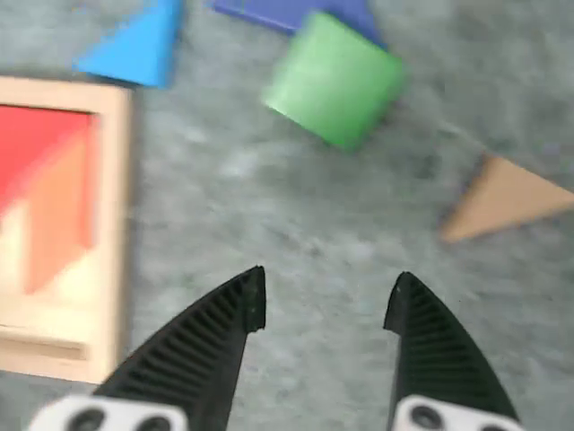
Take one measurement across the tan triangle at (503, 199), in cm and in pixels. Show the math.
True span ≈ 2.6 cm
Endpoints: (491, 155), (510, 225)
Apparent span = sqrt((510 - 491)^2 + (225 - 155)^2) = 73 px
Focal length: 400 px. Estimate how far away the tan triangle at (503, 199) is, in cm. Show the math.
Distance from the camera = focal length * true span / apparent span = 400 * 2.6 / 73 = 14.2 cm
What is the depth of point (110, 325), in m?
0.169
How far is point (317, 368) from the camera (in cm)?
16.8
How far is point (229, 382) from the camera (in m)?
0.094
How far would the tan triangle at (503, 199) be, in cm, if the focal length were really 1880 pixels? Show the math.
Distance from the camera = focal length * true span / apparent span = 1880 * 2.6 / 73 = 67.0 cm
